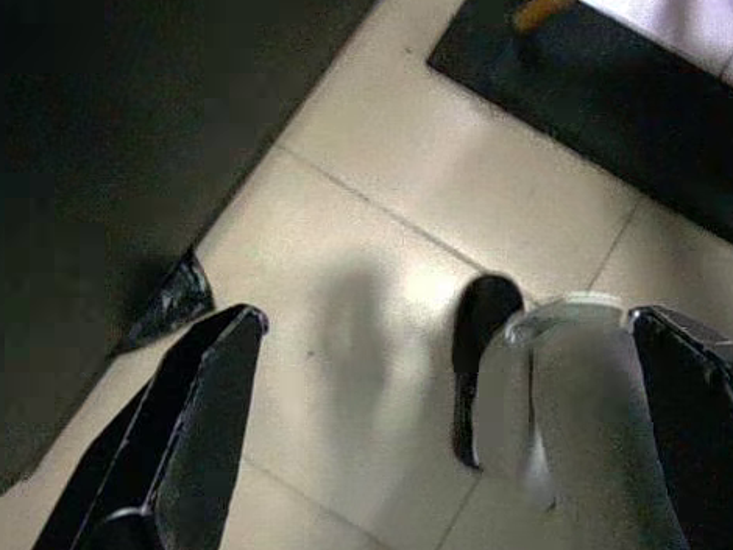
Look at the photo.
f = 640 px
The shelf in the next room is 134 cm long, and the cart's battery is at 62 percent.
1. Please report the distance between the lens and the pale tiled floor located at 420,184. Answer in mm. Just the number.
634
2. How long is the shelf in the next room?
134 cm
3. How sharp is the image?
Somewhat blurry and grainy
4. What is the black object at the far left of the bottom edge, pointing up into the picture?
A gripper finger
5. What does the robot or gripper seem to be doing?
Handling a pale grey object near the floor
